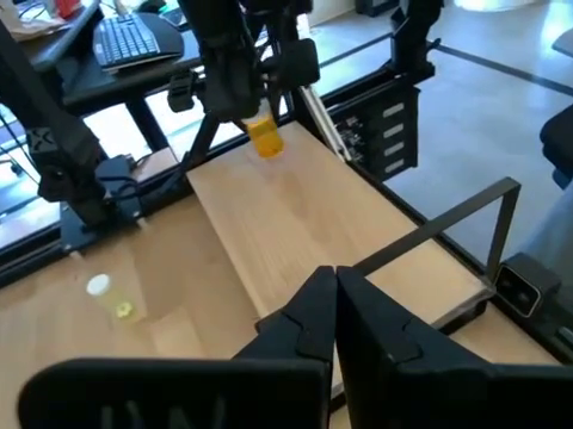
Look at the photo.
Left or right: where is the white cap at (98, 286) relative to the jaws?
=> left
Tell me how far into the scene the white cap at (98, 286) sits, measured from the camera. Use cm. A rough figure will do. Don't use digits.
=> forty-five centimetres
